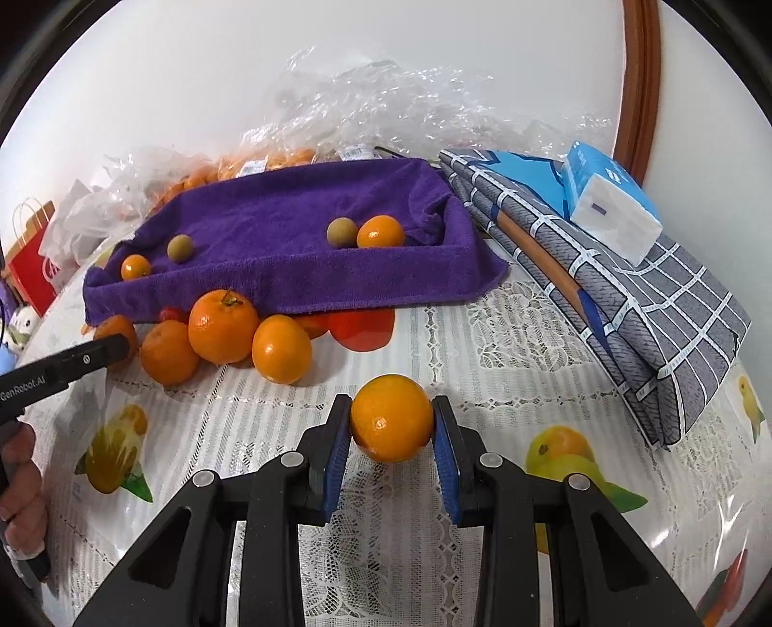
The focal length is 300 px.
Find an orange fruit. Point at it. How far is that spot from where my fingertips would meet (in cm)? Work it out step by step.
Where the fingertips would meet: pixel (394, 410), depth ≈ 12.9 cm
Orange fruit: pixel (392, 416), depth ≈ 10.1 cm
Forward = object depth - fingertip depth = 10.1 - 12.9 = -2.8 cm
Right of the fingertips ≈ -0.1 cm
Down from the fingertips ≈ -0.6 cm
Distance = sqrt(forward^2 + right^2 + down^2) = sqrt((-2.8)^2 + (-0.1)^2 + (-0.6)^2) = 2.9 cm
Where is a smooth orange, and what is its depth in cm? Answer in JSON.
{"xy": [282, 342], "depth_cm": 13.5}
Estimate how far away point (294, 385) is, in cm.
14.9
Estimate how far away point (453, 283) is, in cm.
17.4
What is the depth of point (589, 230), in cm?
21.3
